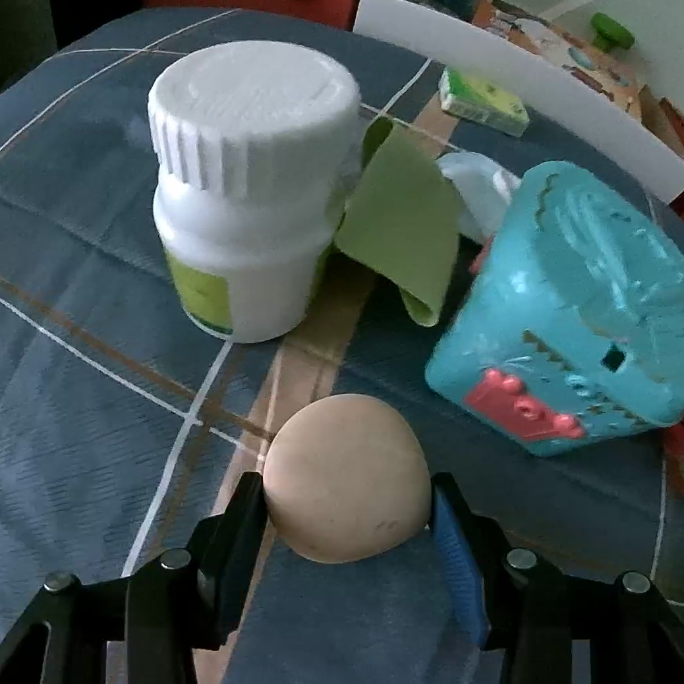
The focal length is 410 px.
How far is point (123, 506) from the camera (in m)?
0.126
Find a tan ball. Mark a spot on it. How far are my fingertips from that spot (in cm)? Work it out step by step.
Where the fingertips would meet: at (342, 483), depth ≈ 13.1 cm
Tan ball: at (346, 474), depth ≈ 10.8 cm
Forward = object depth − fingertip depth = 10.8 − 13.1 = -2.3 cm
Right of the fingertips ≈ 0.1 cm
Down from the fingertips ≈ -0.9 cm
Total distance = √(forward² + right² + down²) = √((-2.3)² + 0.1² + (-0.9)²) = 2.5 cm
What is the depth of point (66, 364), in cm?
13.8
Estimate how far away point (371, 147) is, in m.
0.100
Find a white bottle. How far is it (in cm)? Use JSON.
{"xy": [252, 124], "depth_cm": 6.9}
